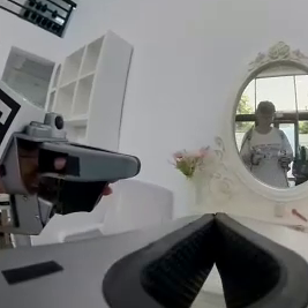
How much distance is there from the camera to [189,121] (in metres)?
0.92

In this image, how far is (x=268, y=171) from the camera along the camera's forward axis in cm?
65.7

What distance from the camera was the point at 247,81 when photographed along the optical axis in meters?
0.69

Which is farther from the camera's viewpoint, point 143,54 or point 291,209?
point 143,54

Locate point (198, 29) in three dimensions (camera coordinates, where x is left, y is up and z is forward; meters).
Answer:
(-0.233, 0.773, 0.893)

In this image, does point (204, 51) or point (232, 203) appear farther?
point (204, 51)

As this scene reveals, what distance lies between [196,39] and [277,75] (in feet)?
1.81

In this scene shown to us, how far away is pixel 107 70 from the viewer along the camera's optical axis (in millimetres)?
1200

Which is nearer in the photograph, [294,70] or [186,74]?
[294,70]

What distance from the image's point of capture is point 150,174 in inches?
43.54

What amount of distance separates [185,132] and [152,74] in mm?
510

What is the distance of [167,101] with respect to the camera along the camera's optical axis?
1033 millimetres

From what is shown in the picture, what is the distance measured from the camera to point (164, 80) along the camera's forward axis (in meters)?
1.06

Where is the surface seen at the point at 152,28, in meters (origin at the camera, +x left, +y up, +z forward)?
(0.068, 0.971, 1.191)

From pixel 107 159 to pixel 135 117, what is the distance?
1.09m

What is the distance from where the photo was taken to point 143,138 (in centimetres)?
116.5

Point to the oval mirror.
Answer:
(283,125)

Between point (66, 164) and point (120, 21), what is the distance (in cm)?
192.3
